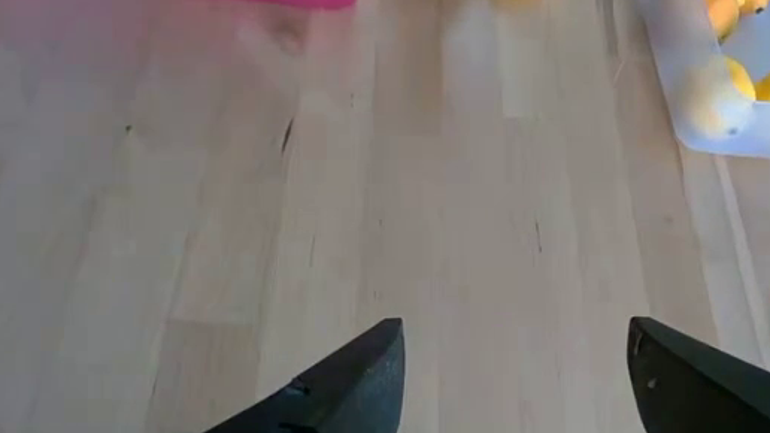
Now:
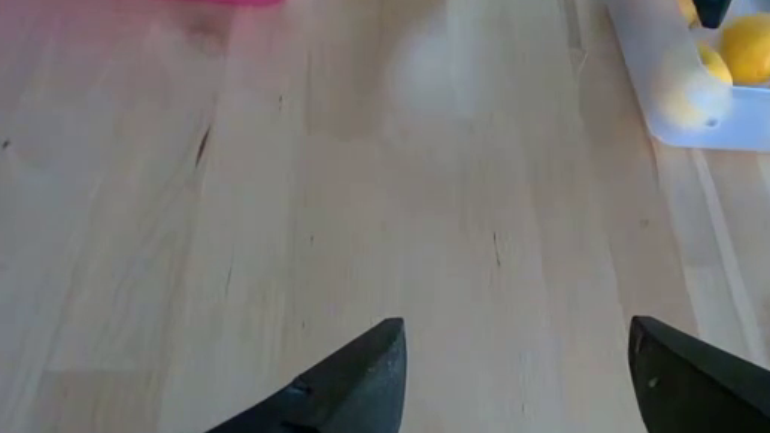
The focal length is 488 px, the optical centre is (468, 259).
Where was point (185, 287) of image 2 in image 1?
[277, 257]
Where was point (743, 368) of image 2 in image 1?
on the gripper
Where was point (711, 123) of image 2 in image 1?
[732, 131]
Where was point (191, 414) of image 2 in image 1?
[285, 362]
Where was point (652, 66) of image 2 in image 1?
[683, 77]
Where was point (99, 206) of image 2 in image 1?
[204, 184]
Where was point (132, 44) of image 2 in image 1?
[225, 41]
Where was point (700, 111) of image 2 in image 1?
[723, 120]
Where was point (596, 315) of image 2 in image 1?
[623, 299]
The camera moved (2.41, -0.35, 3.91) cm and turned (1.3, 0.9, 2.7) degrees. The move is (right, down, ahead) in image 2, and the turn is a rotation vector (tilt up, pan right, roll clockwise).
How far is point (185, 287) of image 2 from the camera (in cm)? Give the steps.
Match in image 1: (277, 257)
Lens distortion: small
Corrected for the turn = (277, 257) rotated by (-1.3, -0.9, -2.7) degrees = (268, 277)
Disparity in x = 268 - 185 = 83 px
Pixels from centre = 268 - 468 = -200 px
Depth = (focal length * move right - pixels from centre * move ahead) / disparity = (488 * 2.41 - (-200) * 3.91) / 83 = (1176.08 - (-782)) / 83 = 1958.08 / 83 = 23.6 cm
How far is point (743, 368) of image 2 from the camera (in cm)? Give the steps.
Match in image 1: it moves with the camera, so can't triangulate
Estimated depth: about 7.8 cm
